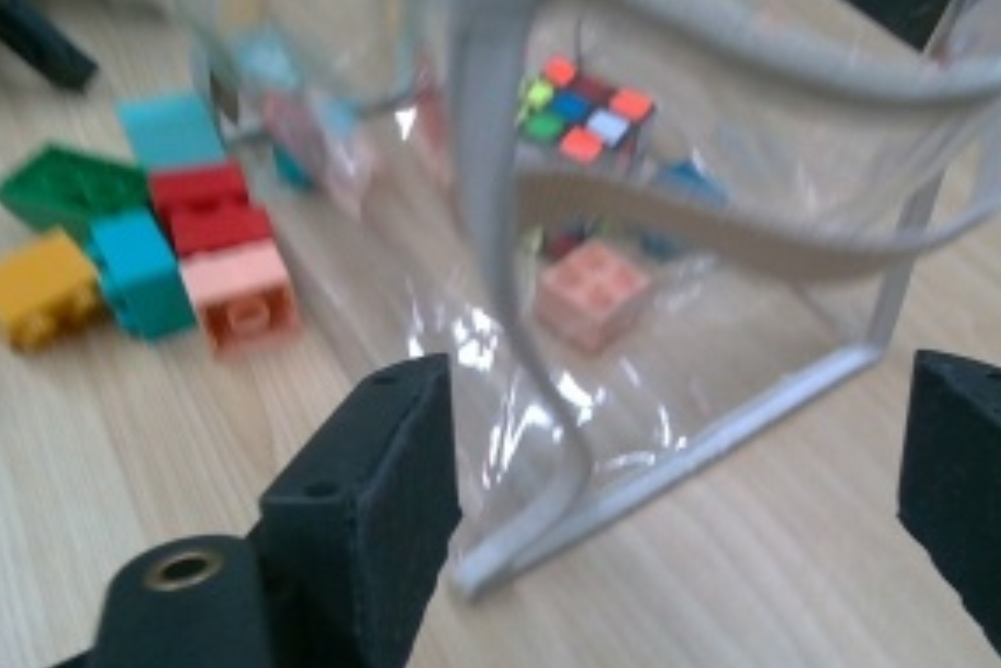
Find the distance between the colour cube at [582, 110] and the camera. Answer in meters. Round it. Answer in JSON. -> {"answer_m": 0.30}
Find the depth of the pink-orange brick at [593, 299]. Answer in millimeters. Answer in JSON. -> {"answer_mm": 290}
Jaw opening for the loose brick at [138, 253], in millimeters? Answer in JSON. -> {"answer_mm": 25}
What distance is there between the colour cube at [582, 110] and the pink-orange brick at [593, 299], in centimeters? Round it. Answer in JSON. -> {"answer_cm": 8}
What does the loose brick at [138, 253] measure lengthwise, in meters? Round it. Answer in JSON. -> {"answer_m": 0.04}
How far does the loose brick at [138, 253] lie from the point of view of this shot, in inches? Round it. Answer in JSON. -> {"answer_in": 10}
